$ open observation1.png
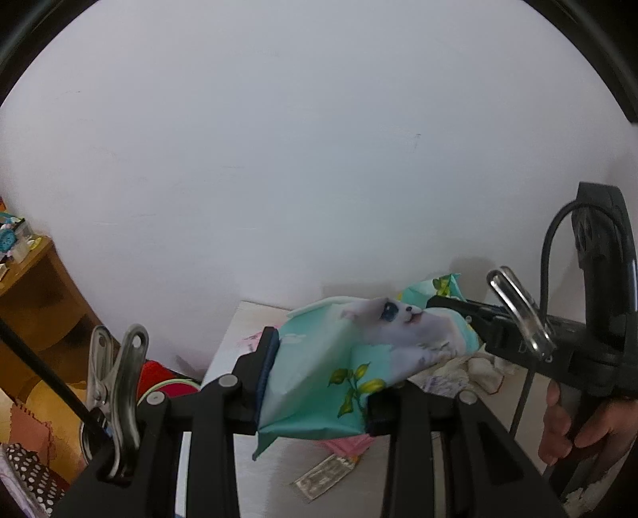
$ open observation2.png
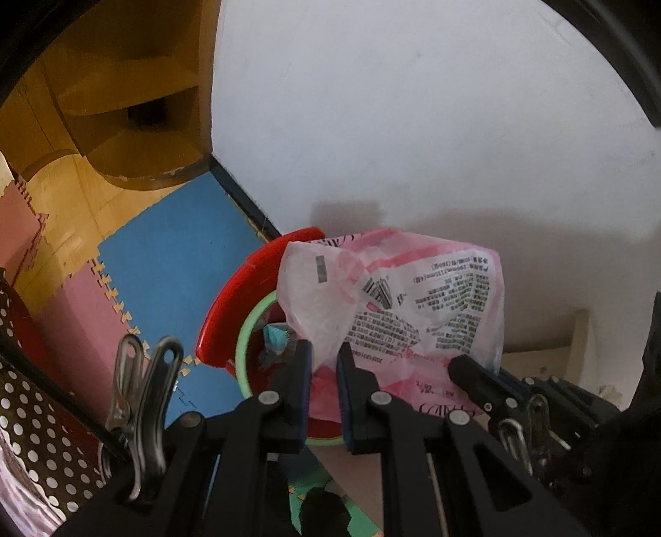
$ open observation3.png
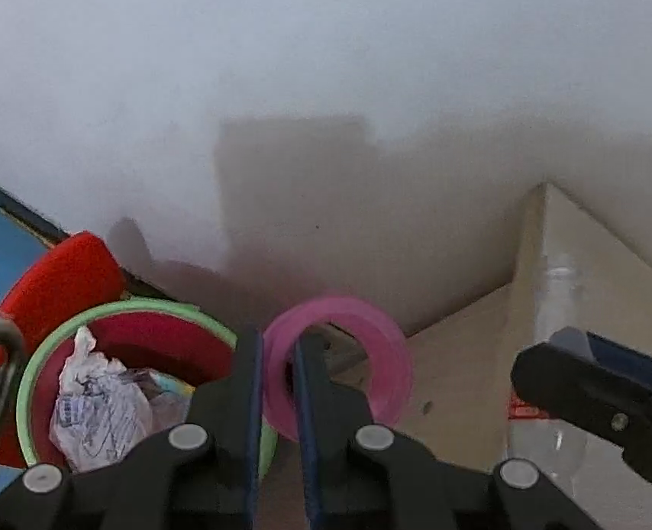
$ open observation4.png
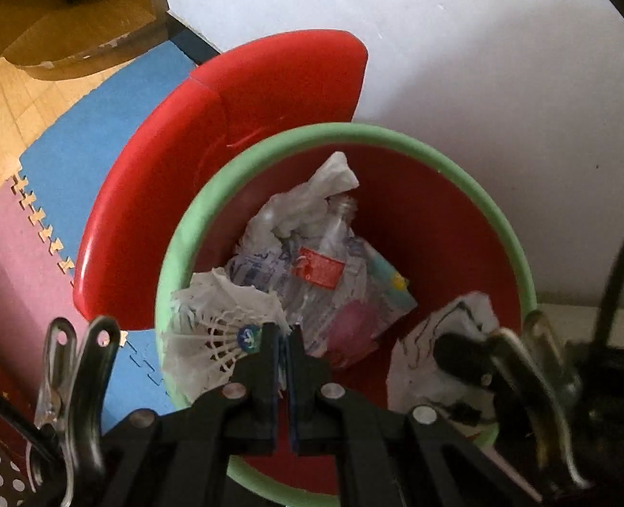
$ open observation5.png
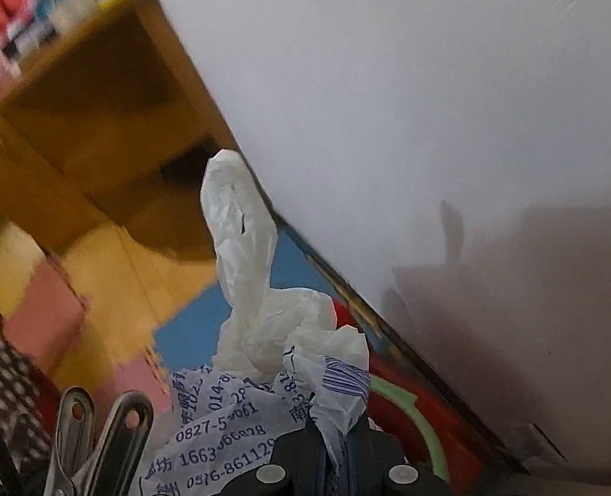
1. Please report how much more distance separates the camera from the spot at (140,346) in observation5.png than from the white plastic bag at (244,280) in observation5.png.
Estimated 897 millimetres.
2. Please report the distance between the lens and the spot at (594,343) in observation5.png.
Close to 188 millimetres.
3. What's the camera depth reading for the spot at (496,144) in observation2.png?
It's 218 millimetres away.
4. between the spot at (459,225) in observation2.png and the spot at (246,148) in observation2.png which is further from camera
The spot at (246,148) in observation2.png is the farther one.
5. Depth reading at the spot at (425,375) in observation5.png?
Around 761 millimetres.
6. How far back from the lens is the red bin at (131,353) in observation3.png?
Close to 492 millimetres.
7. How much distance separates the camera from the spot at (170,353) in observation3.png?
It's about 506 millimetres away.
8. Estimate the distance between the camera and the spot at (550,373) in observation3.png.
The camera is 136 millimetres from the spot at (550,373) in observation3.png.
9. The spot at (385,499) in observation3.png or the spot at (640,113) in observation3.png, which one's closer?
It looks like the spot at (385,499) in observation3.png is nearer.
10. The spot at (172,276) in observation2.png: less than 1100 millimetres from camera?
yes
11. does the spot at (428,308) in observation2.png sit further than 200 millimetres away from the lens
no
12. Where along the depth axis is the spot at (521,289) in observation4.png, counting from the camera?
Estimated at 189 millimetres.
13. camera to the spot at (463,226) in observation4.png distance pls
212 millimetres from the camera.
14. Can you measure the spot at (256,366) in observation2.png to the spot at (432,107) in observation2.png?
Best guess: 489 millimetres.
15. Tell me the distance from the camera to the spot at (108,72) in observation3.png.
I'd estimate 367 millimetres.
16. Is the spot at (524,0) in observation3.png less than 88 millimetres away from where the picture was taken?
no
